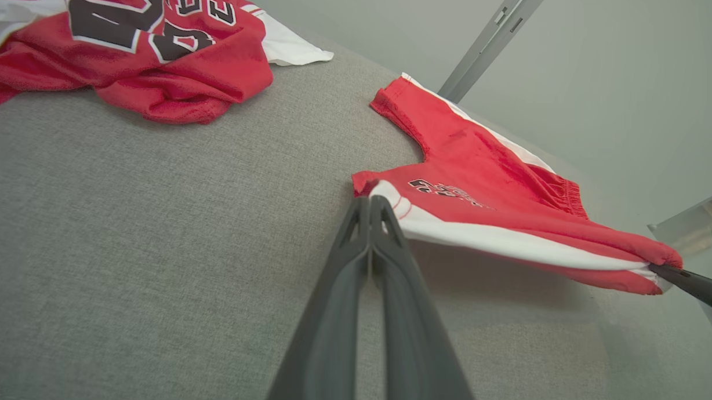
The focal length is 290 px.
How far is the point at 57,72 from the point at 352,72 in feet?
0.962

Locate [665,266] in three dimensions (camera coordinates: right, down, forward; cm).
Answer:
(28.1, 6.1, 24.0)

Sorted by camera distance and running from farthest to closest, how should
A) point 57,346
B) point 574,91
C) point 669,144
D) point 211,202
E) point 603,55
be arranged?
point 669,144 → point 574,91 → point 603,55 → point 211,202 → point 57,346

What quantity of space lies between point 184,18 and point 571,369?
47.5 centimetres

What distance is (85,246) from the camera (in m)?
0.158

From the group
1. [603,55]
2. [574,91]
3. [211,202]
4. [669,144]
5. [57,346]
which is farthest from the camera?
[669,144]

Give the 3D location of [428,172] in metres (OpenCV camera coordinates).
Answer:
(0.072, -0.028, 0.281)

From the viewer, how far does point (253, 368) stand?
16.8 cm

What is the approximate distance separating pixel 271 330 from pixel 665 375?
454 mm

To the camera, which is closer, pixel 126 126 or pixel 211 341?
pixel 211 341

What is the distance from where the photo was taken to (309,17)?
657 mm

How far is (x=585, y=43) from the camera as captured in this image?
25.19 inches

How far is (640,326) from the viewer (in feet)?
1.078

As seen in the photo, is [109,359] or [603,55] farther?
[603,55]

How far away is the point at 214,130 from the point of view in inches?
8.92

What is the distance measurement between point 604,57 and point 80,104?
0.987 meters

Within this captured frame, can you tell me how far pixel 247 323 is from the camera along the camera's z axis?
0.573 feet

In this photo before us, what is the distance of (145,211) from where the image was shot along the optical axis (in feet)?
0.586

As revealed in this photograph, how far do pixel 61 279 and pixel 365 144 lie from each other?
244 millimetres

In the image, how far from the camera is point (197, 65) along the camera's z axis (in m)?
0.207

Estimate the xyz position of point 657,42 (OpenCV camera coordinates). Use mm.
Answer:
(732, -383, 615)

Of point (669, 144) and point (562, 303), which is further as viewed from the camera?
point (669, 144)

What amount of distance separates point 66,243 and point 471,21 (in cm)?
78.3
